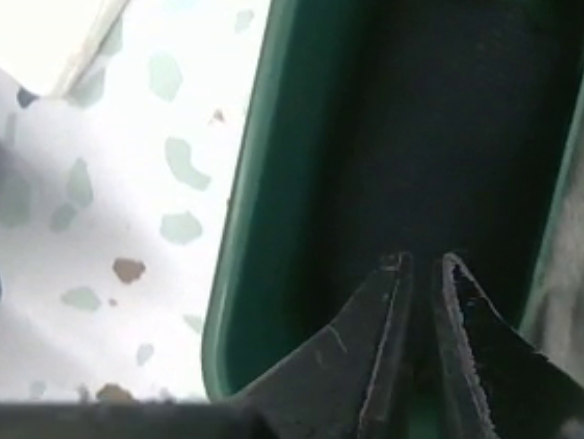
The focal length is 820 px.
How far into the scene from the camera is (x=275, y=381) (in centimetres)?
9.0

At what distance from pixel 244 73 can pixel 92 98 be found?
0.05 m

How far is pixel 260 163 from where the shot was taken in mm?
170

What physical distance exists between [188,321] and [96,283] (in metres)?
0.03

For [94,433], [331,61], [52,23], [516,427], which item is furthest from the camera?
[52,23]

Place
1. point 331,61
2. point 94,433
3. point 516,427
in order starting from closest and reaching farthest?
point 94,433
point 516,427
point 331,61

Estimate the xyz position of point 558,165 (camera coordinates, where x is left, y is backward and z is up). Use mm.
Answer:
(-62, -183, 12)

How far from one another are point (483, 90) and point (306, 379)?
0.11 m

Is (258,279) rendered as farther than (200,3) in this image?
No

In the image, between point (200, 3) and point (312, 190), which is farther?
point (200, 3)

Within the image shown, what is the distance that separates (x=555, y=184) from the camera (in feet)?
0.60

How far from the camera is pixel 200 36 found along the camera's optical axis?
0.26 m

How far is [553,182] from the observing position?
185mm

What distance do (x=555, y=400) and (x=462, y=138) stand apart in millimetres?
112

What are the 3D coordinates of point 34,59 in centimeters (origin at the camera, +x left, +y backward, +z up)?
(7.7, -25.9, 4.9)

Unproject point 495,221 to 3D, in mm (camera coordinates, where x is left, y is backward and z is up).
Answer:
(-47, -187, -1)

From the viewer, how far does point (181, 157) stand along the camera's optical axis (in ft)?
0.88

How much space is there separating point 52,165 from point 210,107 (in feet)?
0.19

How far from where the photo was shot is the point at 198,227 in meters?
0.27

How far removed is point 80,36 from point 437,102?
122mm

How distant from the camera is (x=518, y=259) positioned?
0.621 ft

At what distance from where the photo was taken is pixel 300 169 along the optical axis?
0.19m

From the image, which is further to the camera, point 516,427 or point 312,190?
point 312,190
